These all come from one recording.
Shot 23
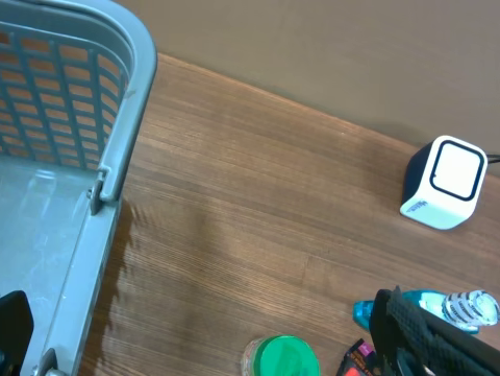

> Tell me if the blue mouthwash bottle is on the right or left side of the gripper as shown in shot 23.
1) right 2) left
1
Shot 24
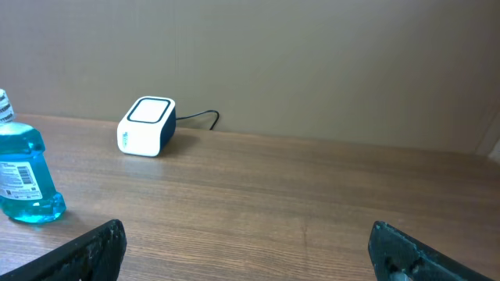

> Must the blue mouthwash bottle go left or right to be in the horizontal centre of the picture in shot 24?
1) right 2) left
1
